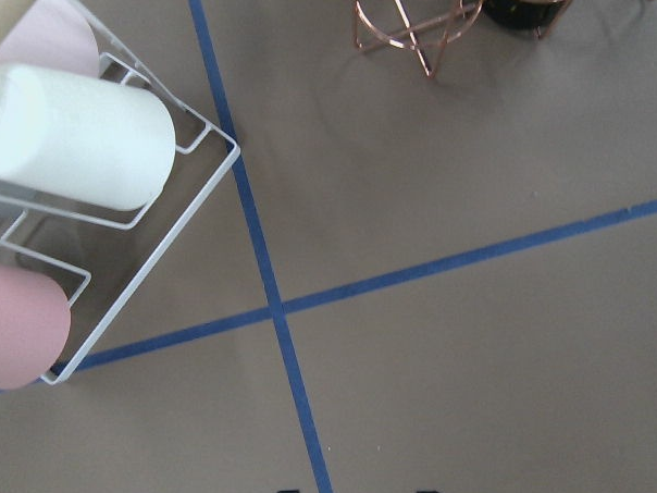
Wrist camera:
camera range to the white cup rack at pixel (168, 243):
0.38 m
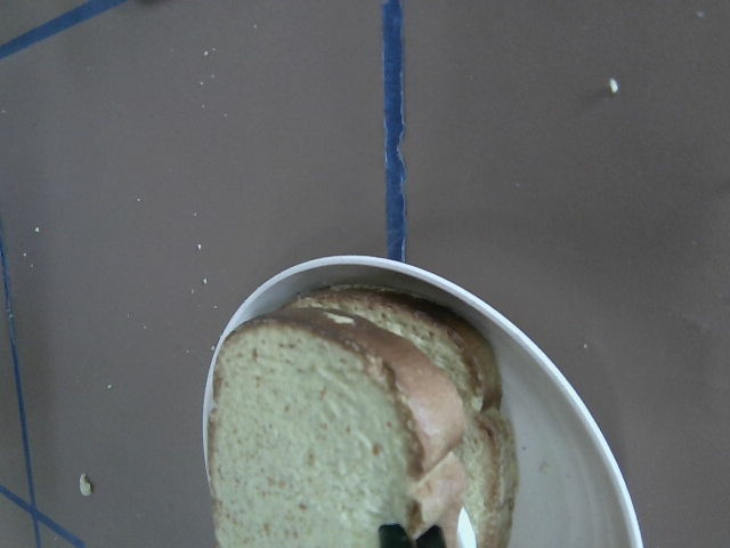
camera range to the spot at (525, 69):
0.18 m
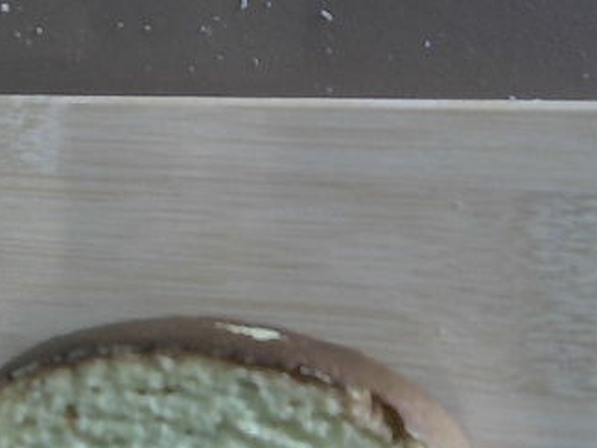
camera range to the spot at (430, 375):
0.17 m
